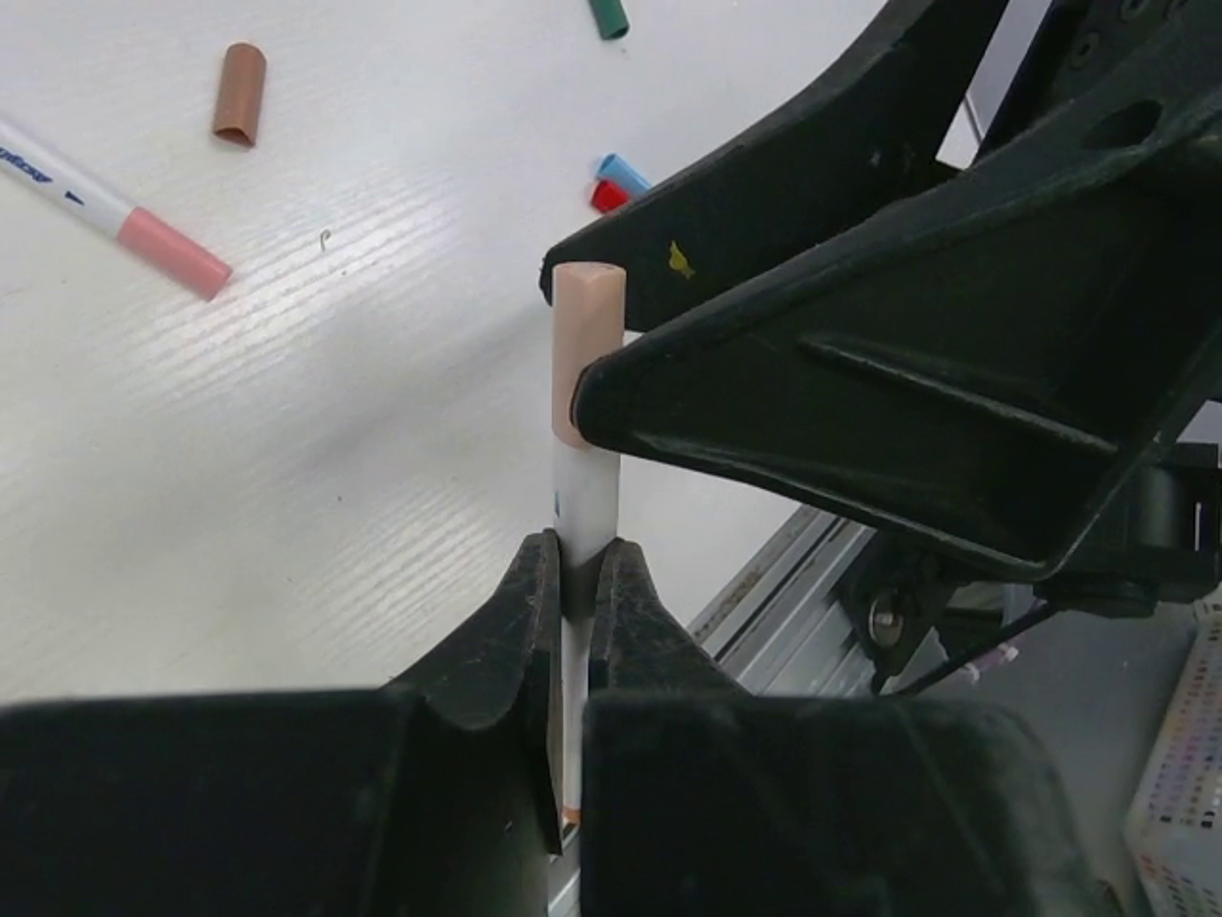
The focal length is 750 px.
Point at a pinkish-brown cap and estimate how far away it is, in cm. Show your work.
Pixel: (239, 100)
Endpoints: (233, 142), (248, 45)
Size in pixels = √((248 − 233)² + (142 − 45)²) = 98 px
Actual size ≈ 3.1 cm
Distance from the camera = focal length × actual size / size in pixels = 750 × 3.1 / 98 = 23.7 cm
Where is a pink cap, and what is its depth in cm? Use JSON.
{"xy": [155, 239], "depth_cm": 22.4}
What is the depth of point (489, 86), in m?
0.30
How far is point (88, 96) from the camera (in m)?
0.22
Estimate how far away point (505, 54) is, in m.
0.31
